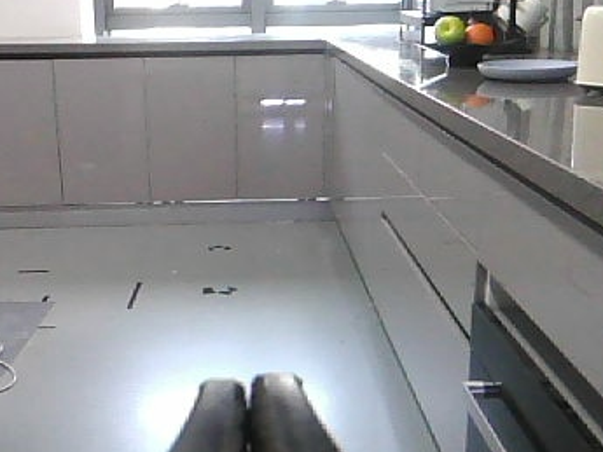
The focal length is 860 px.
Of the two, pixel column 325, row 123 and pixel column 138, row 447, which is closest to the camera?
Pixel column 138, row 447

Guess how far pixel column 110, row 280 is from the lens.
321 centimeters

If you measured from the camera, would pixel column 109, row 306 or pixel column 81, row 250 be closer?
Pixel column 109, row 306

Is pixel column 474, row 142 more in the foreground than pixel column 247, row 173?
Yes

